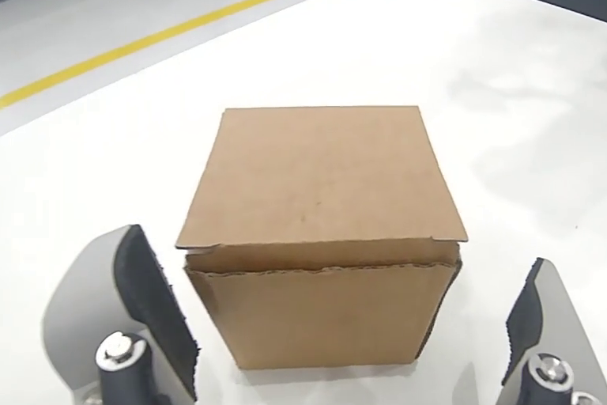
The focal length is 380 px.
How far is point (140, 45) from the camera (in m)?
1.698
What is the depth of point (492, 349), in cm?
17.8
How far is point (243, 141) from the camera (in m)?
0.139
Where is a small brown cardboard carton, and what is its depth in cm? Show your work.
Position in the image: (322, 230)
Opposite edges: (178, 240), (465, 233)
Apparent size = √((465 - 178)² + (240 - 233)²) = 287 px
Real size ≈ 8.2 cm
Depth = focal length · real size / apparent size = 380 · 8.2 / 287 = 10.9 cm
